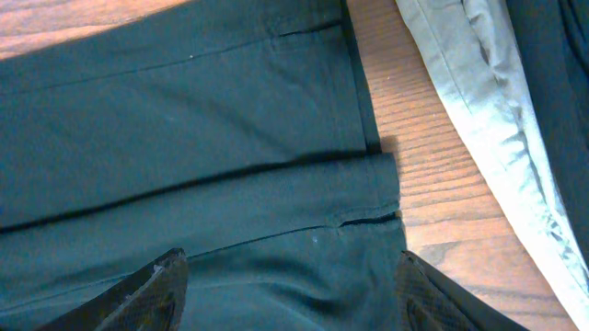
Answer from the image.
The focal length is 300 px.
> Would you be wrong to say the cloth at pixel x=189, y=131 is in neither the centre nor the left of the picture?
yes
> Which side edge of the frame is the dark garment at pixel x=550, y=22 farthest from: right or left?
left
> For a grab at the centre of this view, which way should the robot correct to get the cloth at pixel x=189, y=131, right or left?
left
